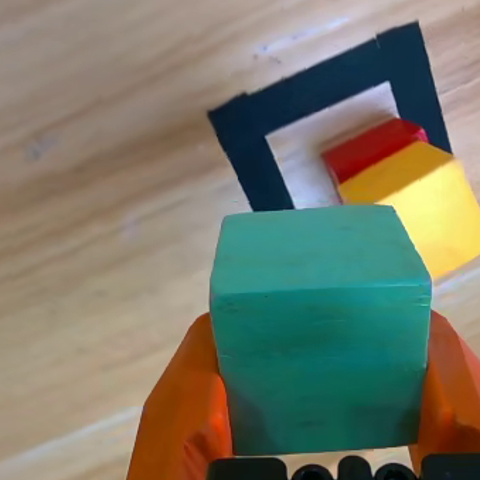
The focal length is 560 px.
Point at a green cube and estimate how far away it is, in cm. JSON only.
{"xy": [319, 324], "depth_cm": 10.2}
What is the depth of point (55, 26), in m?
0.23
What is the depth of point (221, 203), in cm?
27.3
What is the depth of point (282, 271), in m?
0.10
